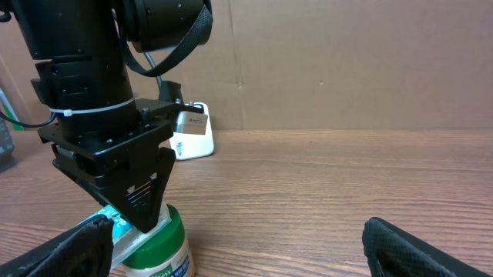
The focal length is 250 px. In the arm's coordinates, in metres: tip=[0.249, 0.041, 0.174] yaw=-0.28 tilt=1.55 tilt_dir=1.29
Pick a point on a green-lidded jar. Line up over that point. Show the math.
Green-lidded jar: pixel (162, 258)
Where the gripper would land: below the picture
Gap right in the picture ~ -0.088 m
Gap up in the picture ~ 0.086 m
Picture right, in the arm's axes = (cos(yaw), sin(yaw)) = (cos(-0.28), sin(-0.28)) = (0.961, -0.276)
Picture up, in the arm's axes = (-sin(yaw), cos(yaw)) = (0.276, 0.961)
Move = gap right * picture right + gap up * picture up = -0.088 * (0.961, -0.276) + 0.086 * (0.276, 0.961) = (-0.061, 0.107) m
New position = tip + move = (0.249, 0.041) + (-0.061, 0.107) = (0.188, 0.148) m
Length of the move = sqrt((-0.061)**2 + 0.107**2) = 0.123 m
Lined up before moving (within 0.02 m)? 0.123 >= 0.02, so no
